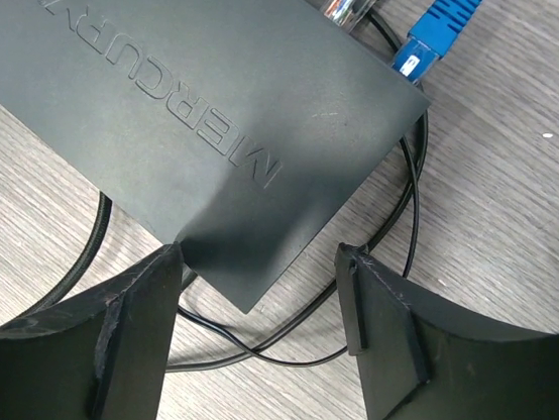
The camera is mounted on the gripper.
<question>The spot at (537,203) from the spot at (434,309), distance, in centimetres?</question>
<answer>8.6 cm</answer>
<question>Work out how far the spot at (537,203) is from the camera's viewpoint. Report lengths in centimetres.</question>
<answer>14.4 cm</answer>
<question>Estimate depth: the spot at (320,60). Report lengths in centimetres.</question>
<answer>12.1 cm</answer>
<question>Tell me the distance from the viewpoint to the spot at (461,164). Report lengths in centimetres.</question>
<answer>14.8 cm</answer>
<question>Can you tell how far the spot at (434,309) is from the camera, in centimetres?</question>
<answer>8.6 cm</answer>
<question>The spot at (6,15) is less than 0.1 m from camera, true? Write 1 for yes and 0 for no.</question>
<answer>0</answer>
